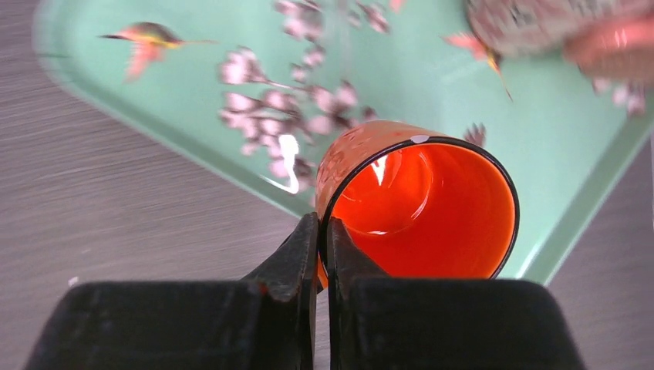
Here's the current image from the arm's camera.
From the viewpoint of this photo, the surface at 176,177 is 0.276 m away.
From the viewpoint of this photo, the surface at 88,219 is 0.278 m away.
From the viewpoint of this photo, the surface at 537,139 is 0.280 m away.
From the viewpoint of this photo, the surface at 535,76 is 0.273 m away.
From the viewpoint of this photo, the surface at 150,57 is 0.260 m away.
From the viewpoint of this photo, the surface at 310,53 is 0.263 m away.
